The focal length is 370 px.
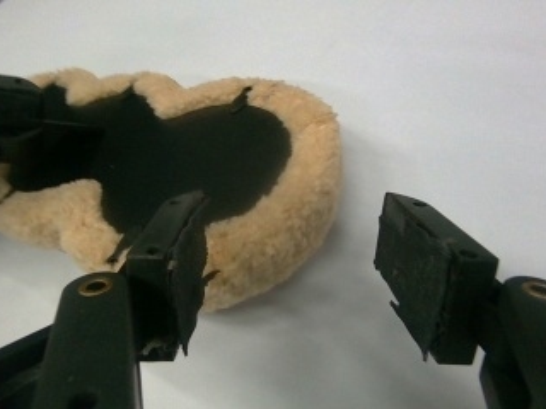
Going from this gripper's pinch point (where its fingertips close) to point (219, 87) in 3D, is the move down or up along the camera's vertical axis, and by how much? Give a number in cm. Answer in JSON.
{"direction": "up", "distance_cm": 7.2}

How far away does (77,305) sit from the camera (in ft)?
0.20

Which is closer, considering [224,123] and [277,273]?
[277,273]

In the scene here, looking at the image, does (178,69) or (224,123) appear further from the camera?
(178,69)

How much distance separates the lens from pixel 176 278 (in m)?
0.07

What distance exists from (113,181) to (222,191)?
6.3 centimetres

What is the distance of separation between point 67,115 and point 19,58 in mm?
208

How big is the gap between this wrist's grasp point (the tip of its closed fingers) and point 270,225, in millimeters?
34

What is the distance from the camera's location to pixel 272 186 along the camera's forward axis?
0.524 ft

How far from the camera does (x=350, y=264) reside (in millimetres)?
165

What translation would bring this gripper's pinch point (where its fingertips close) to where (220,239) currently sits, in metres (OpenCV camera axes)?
(-0.024, 0.007, 0.034)

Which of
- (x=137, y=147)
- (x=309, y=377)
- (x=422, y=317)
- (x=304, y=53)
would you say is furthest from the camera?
(x=304, y=53)

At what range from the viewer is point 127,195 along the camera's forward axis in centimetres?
17.9

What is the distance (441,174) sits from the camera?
0.601 feet

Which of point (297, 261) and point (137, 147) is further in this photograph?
point (137, 147)

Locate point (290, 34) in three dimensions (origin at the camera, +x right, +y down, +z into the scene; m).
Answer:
(0.013, -0.130, 0.284)

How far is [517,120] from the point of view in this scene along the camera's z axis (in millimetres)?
194

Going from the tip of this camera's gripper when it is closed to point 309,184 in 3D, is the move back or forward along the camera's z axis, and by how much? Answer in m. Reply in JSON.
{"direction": "forward", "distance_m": 0.041}

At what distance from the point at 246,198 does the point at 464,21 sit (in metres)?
0.20

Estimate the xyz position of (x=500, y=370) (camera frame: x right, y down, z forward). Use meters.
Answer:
(0.039, 0.029, 0.065)

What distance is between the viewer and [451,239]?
0.248 ft

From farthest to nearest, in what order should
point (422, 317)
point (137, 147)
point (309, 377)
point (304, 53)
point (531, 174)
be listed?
point (304, 53), point (137, 147), point (531, 174), point (309, 377), point (422, 317)

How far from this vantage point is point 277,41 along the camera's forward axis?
0.28m

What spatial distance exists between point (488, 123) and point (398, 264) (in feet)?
0.47

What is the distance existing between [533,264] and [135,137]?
7.82 inches

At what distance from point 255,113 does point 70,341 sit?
156 millimetres

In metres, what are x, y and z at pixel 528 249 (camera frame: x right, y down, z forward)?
(0.103, 0.018, 0.155)
